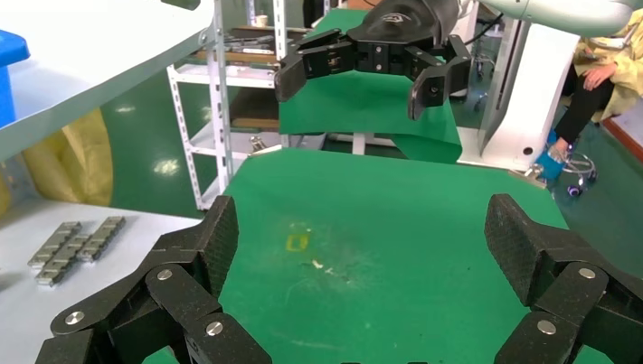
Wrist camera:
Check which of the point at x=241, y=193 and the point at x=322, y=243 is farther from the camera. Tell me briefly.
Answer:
I'd go with the point at x=241, y=193.
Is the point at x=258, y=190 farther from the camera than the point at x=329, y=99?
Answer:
Nope.
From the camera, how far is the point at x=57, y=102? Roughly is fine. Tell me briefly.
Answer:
It's 327 millimetres away.
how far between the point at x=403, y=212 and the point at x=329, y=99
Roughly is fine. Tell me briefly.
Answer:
Approximately 692 millimetres.
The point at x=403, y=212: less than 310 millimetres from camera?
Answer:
Nope.
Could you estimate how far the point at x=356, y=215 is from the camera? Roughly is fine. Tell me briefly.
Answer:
Looks like 622 millimetres.
